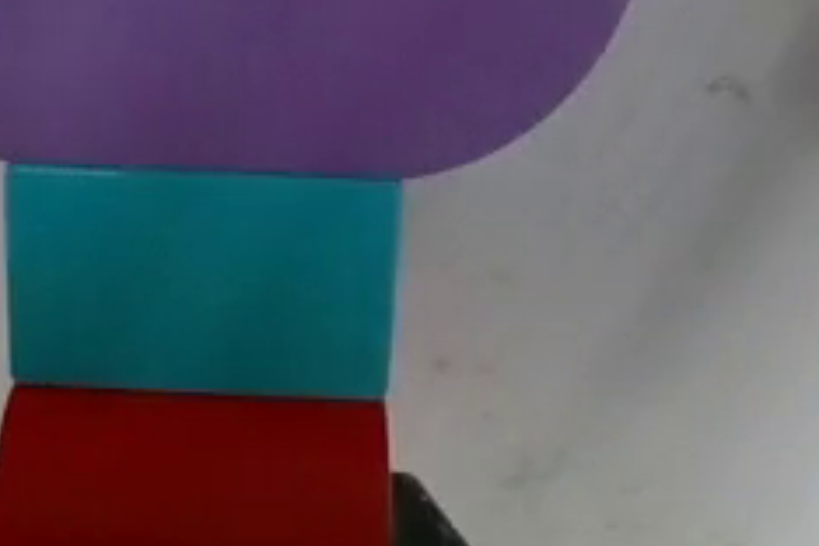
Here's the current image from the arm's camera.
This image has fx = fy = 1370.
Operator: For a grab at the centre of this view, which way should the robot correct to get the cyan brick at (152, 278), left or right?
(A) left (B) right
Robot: A
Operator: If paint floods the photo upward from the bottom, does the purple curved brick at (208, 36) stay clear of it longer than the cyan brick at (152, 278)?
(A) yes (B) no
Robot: A
